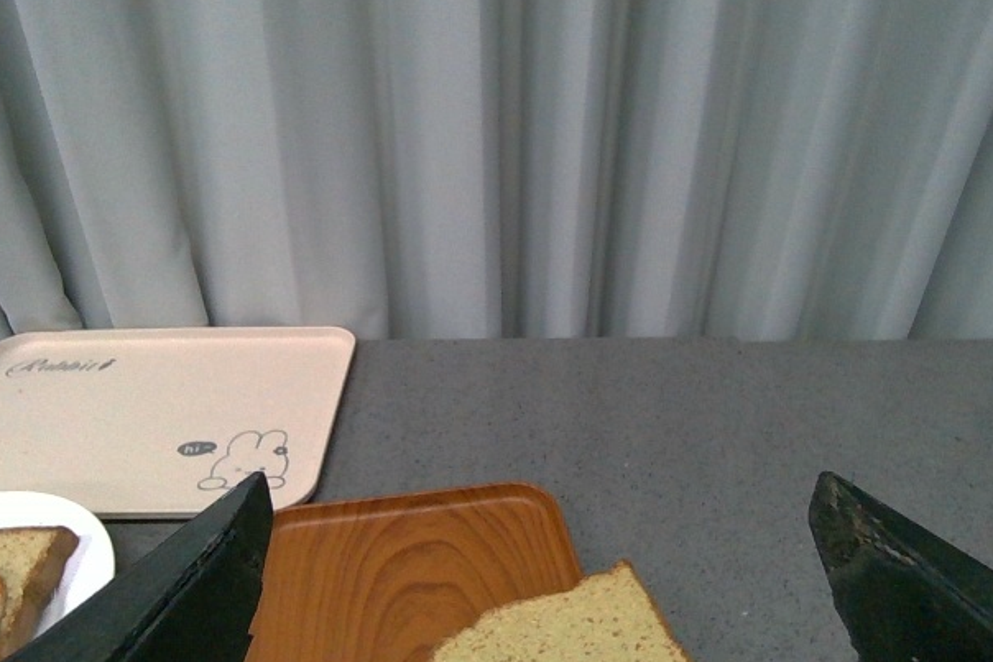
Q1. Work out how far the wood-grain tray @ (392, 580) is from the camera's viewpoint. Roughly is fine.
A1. Estimated at 433 mm.

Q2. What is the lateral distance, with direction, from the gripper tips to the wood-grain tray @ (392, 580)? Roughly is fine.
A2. 63 mm left, approximately.

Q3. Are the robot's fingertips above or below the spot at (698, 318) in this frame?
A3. In the frame, the robot's fingertips are below the spot at (698, 318).

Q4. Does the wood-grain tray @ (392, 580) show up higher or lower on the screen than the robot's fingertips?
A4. The wood-grain tray @ (392, 580) is lower in the 2D image.

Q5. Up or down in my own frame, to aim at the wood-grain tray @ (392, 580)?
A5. The answer is down.

